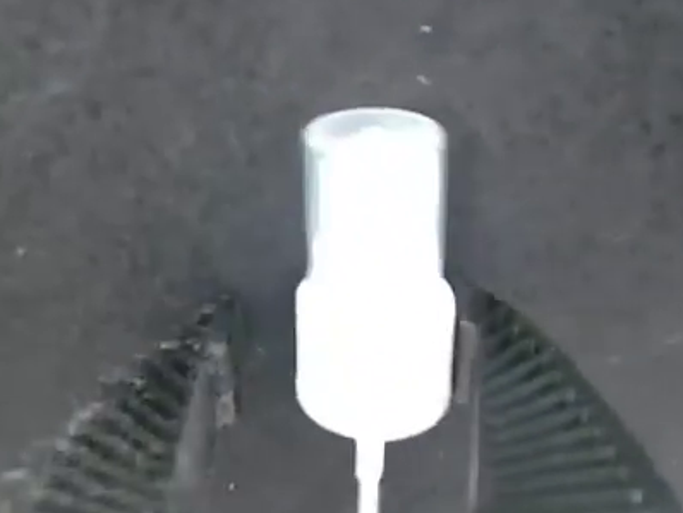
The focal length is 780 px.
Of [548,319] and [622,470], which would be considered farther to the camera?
[548,319]

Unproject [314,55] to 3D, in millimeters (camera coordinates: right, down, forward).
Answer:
(-3, -26, 101)

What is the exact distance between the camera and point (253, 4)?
0.317ft

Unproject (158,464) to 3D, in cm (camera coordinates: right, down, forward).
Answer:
(-2.2, 2.5, 9.5)

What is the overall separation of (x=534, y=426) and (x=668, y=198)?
0.044 m

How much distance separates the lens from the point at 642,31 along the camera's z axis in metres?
0.106

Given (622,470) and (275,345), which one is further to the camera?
(275,345)

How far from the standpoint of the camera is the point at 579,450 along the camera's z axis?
0.316 feet

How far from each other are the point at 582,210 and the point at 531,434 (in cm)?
3.8

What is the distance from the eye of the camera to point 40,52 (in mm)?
98

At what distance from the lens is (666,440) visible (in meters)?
0.147

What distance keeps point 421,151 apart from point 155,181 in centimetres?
3.8

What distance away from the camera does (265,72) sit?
102 mm

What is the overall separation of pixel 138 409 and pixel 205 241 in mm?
26

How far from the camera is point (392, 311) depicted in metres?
0.115

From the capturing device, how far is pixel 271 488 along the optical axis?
0.142m

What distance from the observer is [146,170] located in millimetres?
108

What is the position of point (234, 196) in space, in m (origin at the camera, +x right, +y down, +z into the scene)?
(-0.016, -0.009, 0.112)

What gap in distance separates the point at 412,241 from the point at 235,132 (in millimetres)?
30

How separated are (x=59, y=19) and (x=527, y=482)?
80mm
